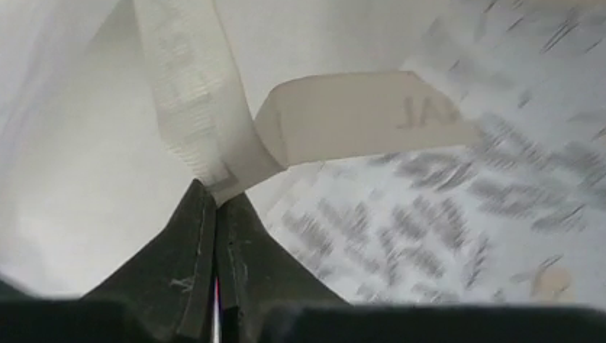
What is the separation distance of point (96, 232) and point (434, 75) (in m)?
0.195

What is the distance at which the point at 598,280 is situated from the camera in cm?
23.6

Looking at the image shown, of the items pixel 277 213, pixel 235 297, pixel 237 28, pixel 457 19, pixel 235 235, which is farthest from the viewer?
pixel 277 213

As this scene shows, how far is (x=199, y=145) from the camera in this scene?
126mm

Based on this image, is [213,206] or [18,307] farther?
[213,206]

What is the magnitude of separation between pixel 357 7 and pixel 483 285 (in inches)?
4.59

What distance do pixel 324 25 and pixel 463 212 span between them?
87mm

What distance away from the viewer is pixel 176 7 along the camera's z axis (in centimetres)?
11.9

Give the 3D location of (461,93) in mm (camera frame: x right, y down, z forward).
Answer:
(55, -28, 227)

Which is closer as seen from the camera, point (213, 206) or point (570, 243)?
point (213, 206)

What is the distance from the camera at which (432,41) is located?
223mm

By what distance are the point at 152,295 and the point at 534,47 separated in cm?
17.2

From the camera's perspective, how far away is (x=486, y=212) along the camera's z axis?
242 mm

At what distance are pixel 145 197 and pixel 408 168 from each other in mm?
131

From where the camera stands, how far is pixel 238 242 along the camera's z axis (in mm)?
100

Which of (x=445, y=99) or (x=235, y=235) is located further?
(x=445, y=99)

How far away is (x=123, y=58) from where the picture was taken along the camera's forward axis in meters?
0.275

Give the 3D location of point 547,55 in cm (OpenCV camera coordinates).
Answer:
(7.8, -3.8, 21.1)

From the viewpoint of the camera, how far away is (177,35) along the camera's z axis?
4.72 inches

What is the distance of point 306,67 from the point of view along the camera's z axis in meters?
0.242

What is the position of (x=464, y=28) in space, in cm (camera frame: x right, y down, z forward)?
(5.4, -4.9, 21.7)

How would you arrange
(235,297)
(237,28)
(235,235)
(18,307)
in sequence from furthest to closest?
(237,28)
(235,235)
(235,297)
(18,307)

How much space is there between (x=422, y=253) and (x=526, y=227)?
0.136 feet
